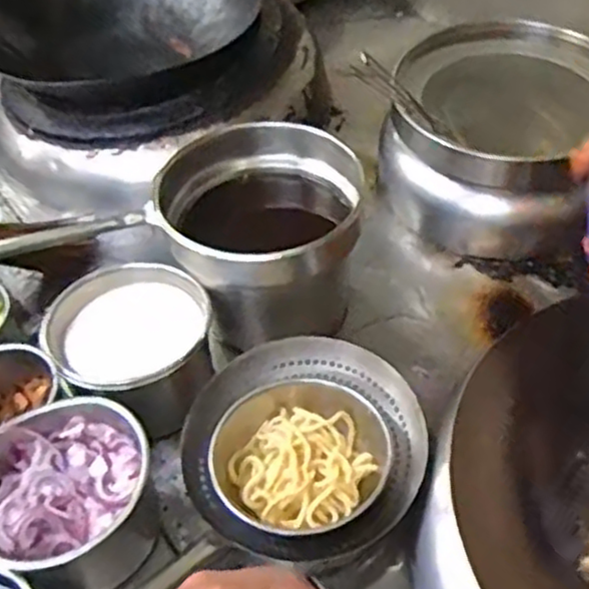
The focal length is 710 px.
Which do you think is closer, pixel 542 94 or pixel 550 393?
pixel 550 393

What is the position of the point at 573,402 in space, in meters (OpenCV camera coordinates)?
(0.265, 0.102, 0.655)

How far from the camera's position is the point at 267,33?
3.509 feet

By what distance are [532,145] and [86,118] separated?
646 mm

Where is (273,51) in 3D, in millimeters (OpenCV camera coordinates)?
(-30, -366, 1073)

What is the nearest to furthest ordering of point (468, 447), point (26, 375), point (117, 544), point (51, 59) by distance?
point (468, 447)
point (117, 544)
point (26, 375)
point (51, 59)

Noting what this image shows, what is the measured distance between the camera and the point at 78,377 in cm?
75.8

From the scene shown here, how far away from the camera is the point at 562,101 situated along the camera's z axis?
999 mm

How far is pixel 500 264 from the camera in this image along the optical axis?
36.73 inches

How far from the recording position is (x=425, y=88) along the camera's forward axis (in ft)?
3.260

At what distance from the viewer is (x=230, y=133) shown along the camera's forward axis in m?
0.830

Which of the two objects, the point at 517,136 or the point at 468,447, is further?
the point at 517,136

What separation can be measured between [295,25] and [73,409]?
2.326ft

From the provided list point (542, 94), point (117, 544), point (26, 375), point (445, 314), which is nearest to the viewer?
point (117, 544)

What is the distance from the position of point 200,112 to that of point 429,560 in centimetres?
67.3

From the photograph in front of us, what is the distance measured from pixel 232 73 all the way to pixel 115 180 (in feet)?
0.759

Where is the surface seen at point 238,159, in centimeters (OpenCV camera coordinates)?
(-6.4, -15.9, 84.4)

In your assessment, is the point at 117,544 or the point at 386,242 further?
the point at 386,242

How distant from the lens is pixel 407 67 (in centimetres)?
100.2

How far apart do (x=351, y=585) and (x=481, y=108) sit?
2.235 ft

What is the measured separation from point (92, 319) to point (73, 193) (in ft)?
1.070

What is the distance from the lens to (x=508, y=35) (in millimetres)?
984

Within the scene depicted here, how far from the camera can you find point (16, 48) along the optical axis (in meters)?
1.137
